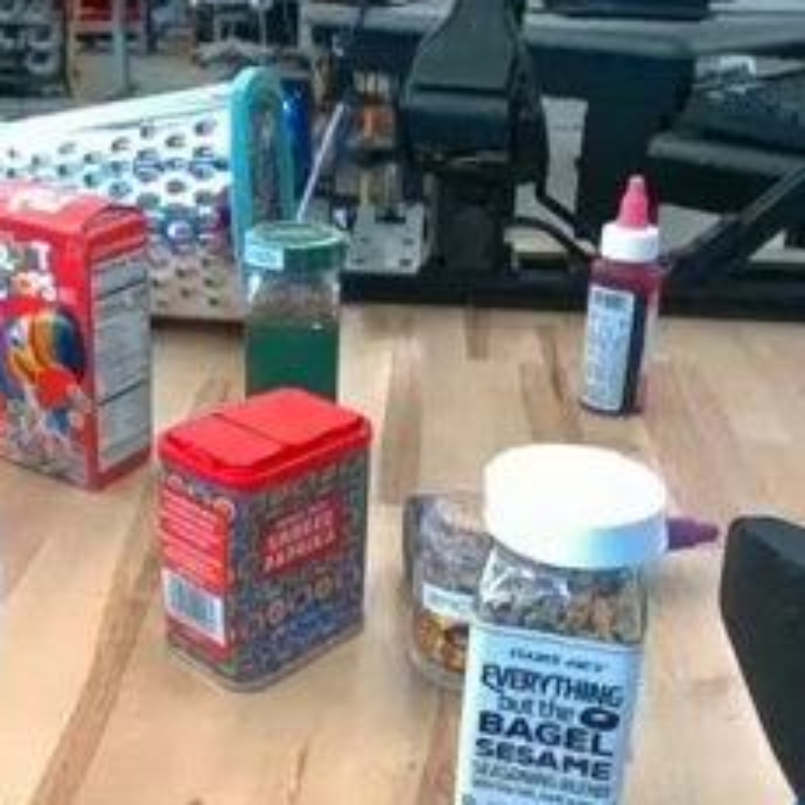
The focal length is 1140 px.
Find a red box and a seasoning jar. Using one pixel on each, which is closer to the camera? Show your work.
Red box: at (54, 243), depth ~ 49.6 cm
Seasoning jar: at (575, 502), depth ~ 29.9 cm
Compare the depths: 29.9 < 49.6
Answer: seasoning jar
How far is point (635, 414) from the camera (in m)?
0.620
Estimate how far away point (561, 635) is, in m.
0.303
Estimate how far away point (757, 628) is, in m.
0.102
